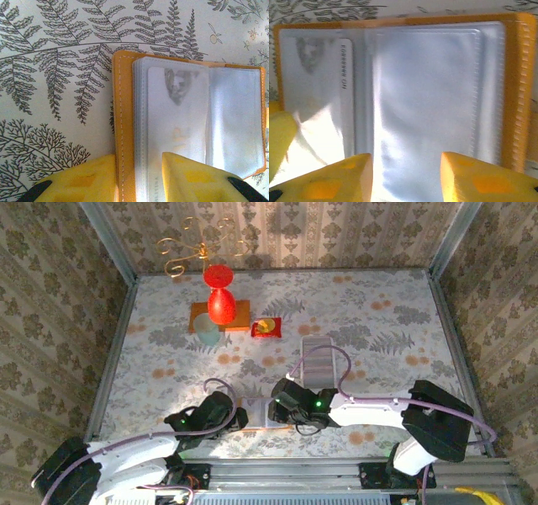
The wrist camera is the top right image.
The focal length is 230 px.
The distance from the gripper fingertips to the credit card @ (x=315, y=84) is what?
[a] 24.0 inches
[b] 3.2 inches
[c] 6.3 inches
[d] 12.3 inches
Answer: [b]
